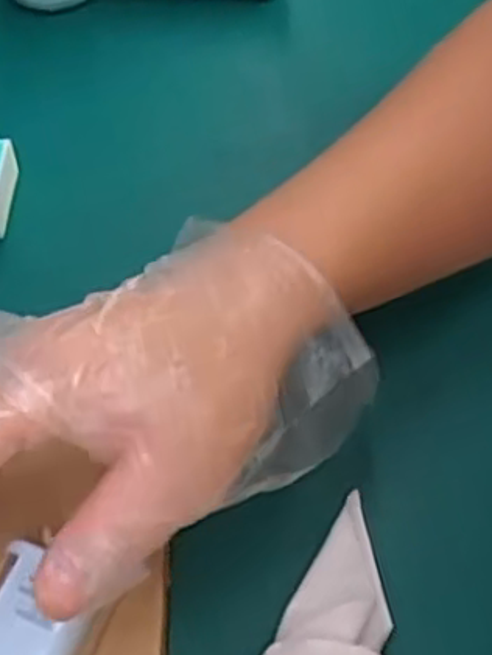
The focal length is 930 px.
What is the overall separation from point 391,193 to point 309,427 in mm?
94

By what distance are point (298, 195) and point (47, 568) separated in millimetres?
151

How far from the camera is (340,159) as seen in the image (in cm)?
34.2

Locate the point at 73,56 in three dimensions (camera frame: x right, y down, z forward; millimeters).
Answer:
(-99, -157, 524)

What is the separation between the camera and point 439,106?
0.347 m

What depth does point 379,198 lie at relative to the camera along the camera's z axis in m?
0.327

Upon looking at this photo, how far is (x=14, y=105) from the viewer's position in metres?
0.538

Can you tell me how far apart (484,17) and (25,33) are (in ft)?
0.837

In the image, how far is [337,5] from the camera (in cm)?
60.2

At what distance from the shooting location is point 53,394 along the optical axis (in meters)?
0.262

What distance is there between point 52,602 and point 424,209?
18.6cm

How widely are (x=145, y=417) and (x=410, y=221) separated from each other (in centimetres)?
13.3

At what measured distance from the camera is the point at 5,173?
1.351 ft

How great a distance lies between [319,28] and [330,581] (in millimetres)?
388

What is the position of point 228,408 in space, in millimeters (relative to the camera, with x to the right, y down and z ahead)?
(-5, 23, 275)

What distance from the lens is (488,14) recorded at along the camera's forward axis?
1.237 ft

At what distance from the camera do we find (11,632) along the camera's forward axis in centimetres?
30.2

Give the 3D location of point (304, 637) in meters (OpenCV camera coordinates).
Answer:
(0.020, 0.105, 0.326)
